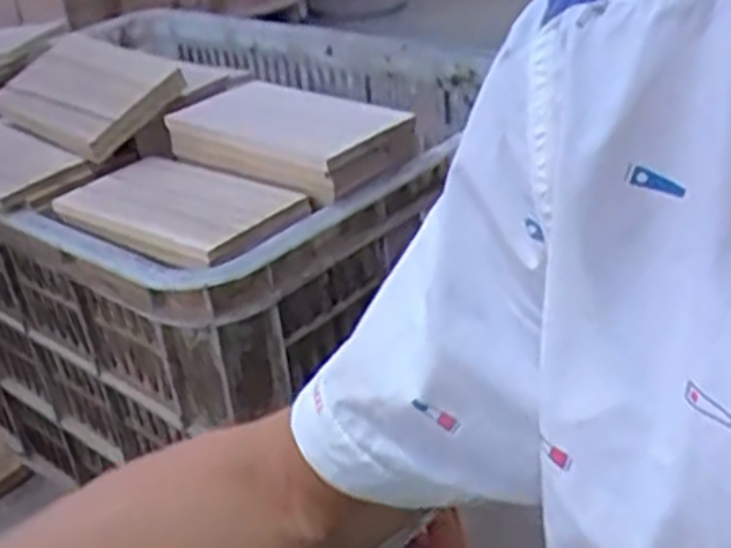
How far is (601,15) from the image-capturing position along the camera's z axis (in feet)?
0.860

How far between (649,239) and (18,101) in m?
0.586

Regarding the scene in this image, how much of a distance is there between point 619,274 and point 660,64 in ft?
0.188

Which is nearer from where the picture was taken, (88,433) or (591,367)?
(591,367)

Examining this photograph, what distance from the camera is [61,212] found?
59.6 centimetres

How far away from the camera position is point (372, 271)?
24.56 inches

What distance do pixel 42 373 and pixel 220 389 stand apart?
10.15 inches

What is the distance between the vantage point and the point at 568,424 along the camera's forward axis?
275 millimetres

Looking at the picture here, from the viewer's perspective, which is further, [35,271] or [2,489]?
[2,489]

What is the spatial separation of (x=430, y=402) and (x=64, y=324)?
1.402 feet

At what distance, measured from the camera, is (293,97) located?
26.13 inches

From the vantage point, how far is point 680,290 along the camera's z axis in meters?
0.246

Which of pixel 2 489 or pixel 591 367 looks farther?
pixel 2 489

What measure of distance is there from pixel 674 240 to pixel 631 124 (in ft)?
0.108

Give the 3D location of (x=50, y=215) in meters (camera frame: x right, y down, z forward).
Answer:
(-0.207, -0.039, 0.597)

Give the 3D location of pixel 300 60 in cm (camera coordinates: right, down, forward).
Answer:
(-6.6, -21.8, 93.6)

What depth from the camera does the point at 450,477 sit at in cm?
31.9

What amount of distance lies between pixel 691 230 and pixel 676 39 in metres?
0.050

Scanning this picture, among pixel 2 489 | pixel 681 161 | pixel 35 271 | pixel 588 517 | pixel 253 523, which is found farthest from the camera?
pixel 2 489

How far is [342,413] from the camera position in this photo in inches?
13.15

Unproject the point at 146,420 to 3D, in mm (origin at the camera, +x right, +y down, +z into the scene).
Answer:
(-154, 103, 643)

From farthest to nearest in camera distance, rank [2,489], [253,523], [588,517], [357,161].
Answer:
[2,489]
[357,161]
[253,523]
[588,517]

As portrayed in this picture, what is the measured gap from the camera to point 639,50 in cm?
24.8
